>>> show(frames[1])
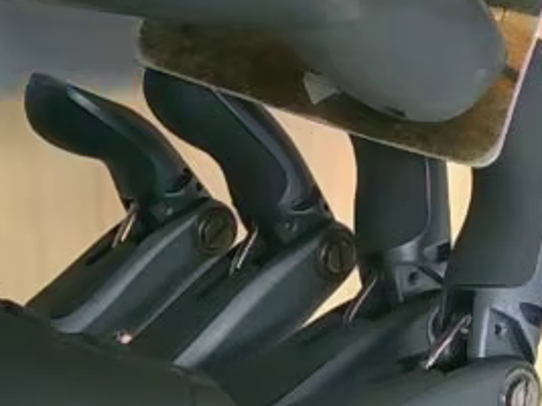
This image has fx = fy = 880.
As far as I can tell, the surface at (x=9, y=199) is 211mm from the camera.
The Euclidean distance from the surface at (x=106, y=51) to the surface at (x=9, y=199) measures 40mm.
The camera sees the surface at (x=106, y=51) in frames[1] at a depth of 201mm.
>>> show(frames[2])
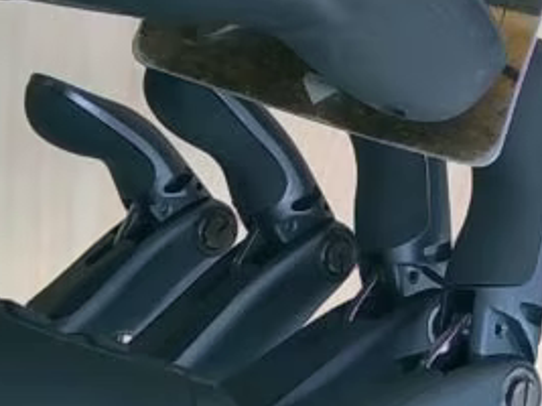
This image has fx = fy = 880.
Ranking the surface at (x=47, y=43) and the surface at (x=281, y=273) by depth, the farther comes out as the surface at (x=47, y=43).
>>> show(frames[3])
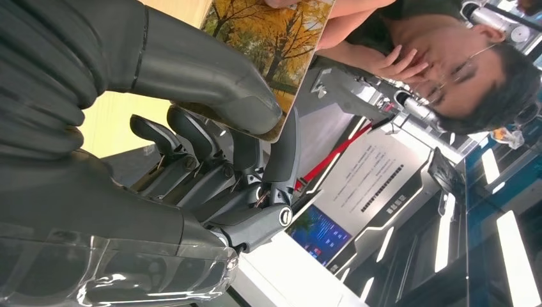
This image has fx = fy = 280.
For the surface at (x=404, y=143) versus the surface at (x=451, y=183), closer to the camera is the surface at (x=451, y=183).
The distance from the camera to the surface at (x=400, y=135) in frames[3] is 6113mm.
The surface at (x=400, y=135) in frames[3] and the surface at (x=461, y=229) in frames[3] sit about 3014mm from each other.
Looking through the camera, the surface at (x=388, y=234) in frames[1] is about 146mm away.
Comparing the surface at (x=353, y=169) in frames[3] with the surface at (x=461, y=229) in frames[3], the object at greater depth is the surface at (x=353, y=169) in frames[3].
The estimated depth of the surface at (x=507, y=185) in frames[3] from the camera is 3405mm.
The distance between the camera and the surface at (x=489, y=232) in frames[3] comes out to 3033mm.
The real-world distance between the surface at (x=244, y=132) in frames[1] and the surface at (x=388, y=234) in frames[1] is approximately 32mm.
